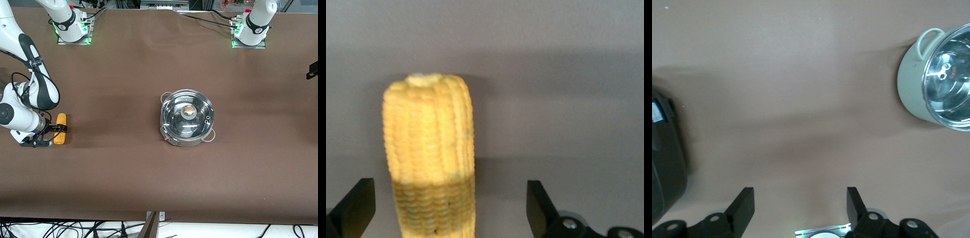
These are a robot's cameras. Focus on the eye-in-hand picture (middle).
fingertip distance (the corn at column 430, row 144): 0.050 meters.
